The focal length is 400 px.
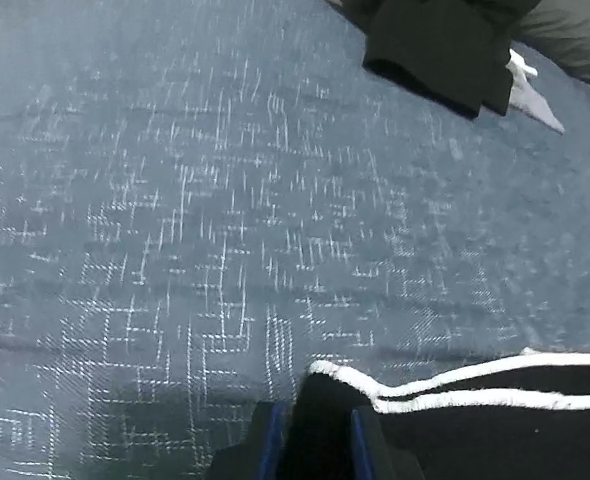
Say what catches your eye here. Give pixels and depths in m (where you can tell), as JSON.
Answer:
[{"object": "white waistband", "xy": [494, 390]}, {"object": "black shorts", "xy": [538, 451]}, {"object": "bed", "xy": [117, 191], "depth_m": 0.171}]

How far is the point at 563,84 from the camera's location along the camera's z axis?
0.583 metres

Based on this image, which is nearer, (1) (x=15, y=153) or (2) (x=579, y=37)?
(1) (x=15, y=153)

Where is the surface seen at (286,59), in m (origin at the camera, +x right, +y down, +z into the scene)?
(-0.007, -0.138, 0.286)

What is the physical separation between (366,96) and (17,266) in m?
0.250

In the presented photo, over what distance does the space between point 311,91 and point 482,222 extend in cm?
14.3

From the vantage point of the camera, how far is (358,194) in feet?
0.720

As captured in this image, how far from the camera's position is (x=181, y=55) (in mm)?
253

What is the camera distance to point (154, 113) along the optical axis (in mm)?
210

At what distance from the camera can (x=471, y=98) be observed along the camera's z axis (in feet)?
1.089

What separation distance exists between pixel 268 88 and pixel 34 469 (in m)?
0.242

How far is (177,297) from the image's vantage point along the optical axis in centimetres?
15.0

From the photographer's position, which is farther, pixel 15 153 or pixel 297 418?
pixel 15 153

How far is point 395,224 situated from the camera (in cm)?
21.5

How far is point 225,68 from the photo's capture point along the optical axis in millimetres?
255

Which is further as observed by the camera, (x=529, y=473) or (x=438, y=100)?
(x=438, y=100)

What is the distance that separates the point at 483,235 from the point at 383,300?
0.104 meters

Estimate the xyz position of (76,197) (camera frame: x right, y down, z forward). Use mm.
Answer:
(-98, -23, 163)
